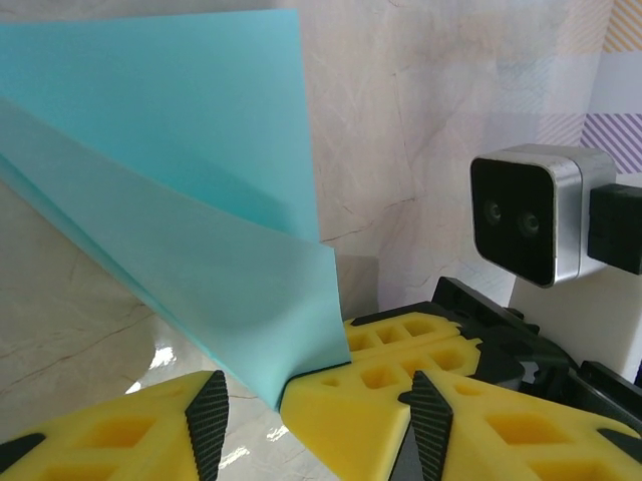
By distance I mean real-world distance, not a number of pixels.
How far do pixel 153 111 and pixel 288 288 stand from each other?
5.5 cm

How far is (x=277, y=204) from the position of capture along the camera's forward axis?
11.8cm

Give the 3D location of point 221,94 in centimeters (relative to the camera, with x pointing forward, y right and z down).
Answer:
(9.5, -2.3, -3.6)

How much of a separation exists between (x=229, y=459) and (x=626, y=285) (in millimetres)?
136

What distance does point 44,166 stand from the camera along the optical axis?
0.071 metres

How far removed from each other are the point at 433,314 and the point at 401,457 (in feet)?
0.188

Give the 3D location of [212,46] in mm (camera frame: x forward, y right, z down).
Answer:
(91, -24, -45)

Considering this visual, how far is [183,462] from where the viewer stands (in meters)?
0.065

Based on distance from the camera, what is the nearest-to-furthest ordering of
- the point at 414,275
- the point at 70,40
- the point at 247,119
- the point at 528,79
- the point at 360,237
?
1. the point at 70,40
2. the point at 247,119
3. the point at 360,237
4. the point at 414,275
5. the point at 528,79

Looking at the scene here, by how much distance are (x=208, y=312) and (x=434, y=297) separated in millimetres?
119

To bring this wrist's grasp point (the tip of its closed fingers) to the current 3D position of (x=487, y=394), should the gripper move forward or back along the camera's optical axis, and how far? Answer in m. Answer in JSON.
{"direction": "back", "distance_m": 0.018}

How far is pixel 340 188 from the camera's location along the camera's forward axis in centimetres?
14.0

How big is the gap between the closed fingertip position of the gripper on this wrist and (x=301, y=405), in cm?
2.9

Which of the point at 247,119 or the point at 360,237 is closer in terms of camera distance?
the point at 247,119

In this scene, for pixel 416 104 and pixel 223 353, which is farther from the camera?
pixel 416 104

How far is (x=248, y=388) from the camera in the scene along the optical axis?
0.407 ft

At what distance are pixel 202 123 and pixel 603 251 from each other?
11.8cm

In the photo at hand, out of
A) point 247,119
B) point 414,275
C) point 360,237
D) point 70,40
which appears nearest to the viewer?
point 70,40

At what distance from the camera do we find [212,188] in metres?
0.099

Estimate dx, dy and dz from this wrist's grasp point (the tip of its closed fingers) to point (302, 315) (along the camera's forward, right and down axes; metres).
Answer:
(0.021, -0.005, -0.014)

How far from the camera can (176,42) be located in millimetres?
84

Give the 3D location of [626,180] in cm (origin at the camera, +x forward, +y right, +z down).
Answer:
(11.6, 9.3, -1.8)

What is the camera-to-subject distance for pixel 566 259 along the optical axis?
0.390ft

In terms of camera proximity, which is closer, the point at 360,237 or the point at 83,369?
the point at 83,369

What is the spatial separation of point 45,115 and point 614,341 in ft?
0.538

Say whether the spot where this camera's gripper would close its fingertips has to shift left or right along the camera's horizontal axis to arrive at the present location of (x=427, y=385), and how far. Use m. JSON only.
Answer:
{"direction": "right", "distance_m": 0.023}

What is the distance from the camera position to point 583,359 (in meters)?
0.135
